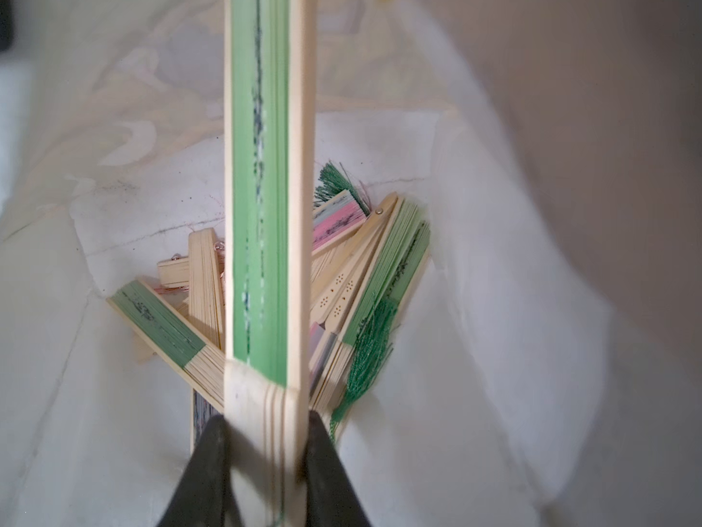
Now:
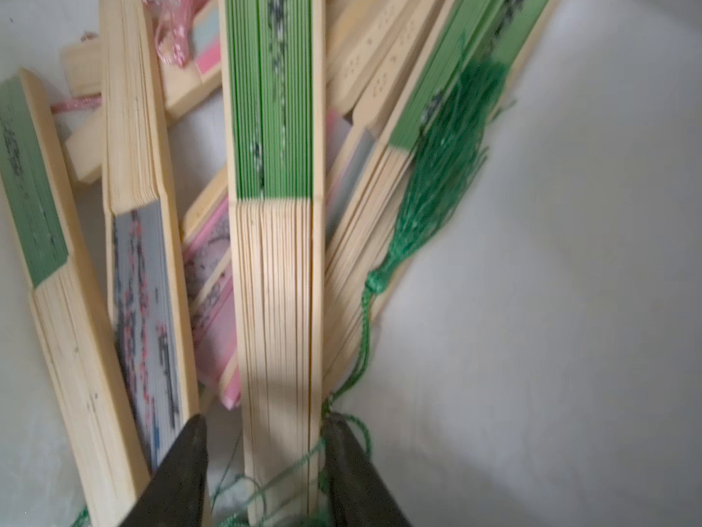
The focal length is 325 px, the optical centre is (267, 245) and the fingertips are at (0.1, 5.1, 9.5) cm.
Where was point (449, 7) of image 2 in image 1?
[369, 275]
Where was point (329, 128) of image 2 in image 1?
[310, 332]
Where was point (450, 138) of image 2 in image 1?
[370, 342]
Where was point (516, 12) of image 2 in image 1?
[401, 274]
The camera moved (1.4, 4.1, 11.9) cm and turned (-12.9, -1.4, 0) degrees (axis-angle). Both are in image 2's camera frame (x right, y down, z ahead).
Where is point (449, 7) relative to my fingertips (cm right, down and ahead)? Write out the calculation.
Same point in image 1: (369, 275)
Lens distortion: small, but non-square pixels can throw off triangulation
Depth: about 9.7 cm
Right of the camera: about 5.5 cm
Down from the camera: about -6.7 cm
Offset = (right, down, depth) - fingertips = (5.5, -6.7, 9.7) - (0.1, 5.1, 9.5) = (5.4, -11.8, 0.2) cm
Is that point where the fingertips would close? no
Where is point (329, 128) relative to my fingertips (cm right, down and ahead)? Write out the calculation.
Same point in image 1: (310, 332)
Lens distortion: small, but non-square pixels can throw off triangulation
Depth: about 10.8 cm
Right of the camera: about 2.1 cm
Down from the camera: about -3.6 cm
Offset = (right, down, depth) - fingertips = (2.1, -3.6, 10.8) - (0.1, 5.1, 9.5) = (2.0, -8.7, 1.3) cm
Is that point where the fingertips would close? no
